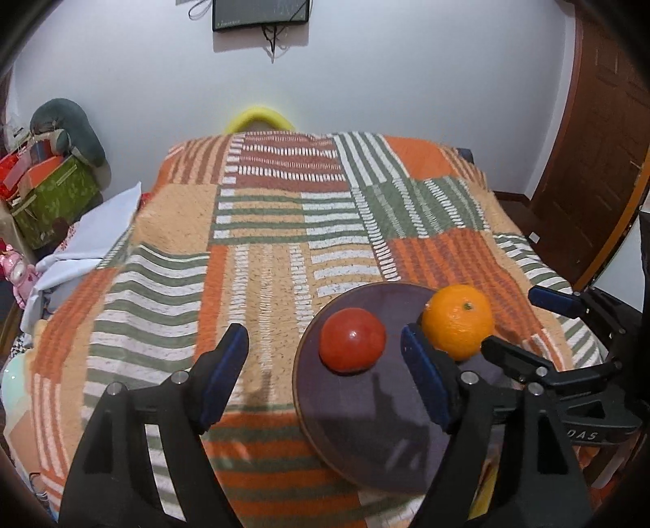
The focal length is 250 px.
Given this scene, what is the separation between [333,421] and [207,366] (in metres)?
0.11

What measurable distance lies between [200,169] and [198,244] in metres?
0.14

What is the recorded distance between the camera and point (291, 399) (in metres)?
0.17

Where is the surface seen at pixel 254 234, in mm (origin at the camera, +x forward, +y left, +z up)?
(299, 89, 33)

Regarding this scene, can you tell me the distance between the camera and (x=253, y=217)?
0.31 metres

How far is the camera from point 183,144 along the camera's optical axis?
0.44m

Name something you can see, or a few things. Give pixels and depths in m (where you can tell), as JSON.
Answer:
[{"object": "dark purple plate", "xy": [378, 423], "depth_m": 0.156}, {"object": "yellow ring", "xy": [260, 118]}, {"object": "bed", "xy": [284, 228], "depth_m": 0.315}, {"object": "orange", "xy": [458, 321], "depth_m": 0.173}, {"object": "wooden door", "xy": [601, 134]}, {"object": "red tomato", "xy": [352, 339], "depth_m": 0.165}]

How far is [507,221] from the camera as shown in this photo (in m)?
0.38

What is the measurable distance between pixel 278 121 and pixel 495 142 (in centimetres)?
139.6

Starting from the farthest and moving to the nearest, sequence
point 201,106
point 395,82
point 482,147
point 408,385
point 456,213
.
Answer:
point 482,147 → point 395,82 → point 201,106 → point 456,213 → point 408,385

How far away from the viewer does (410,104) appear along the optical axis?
105.0 cm

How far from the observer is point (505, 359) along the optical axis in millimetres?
110

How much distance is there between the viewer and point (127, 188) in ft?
3.41

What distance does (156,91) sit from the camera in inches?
29.52

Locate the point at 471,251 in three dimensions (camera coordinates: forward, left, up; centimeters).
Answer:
(29.9, -19.8, 1.4)

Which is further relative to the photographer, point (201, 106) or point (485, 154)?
point (485, 154)

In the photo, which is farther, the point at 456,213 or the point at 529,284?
the point at 456,213

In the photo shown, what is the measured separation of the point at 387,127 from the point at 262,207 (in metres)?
1.11
